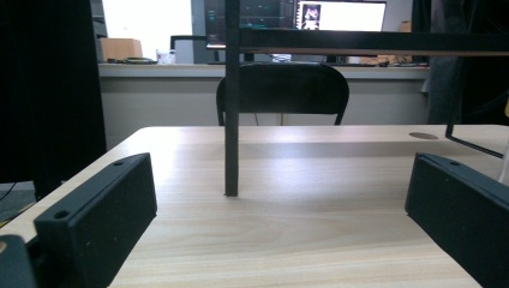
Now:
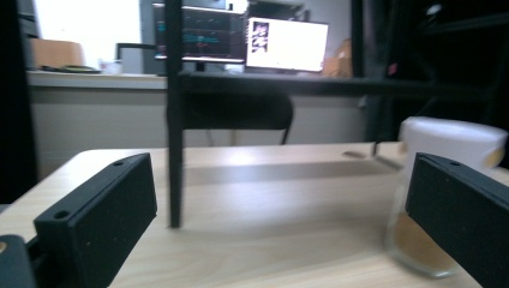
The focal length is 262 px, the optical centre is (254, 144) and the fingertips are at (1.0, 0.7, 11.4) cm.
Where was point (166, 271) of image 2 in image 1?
[224, 235]
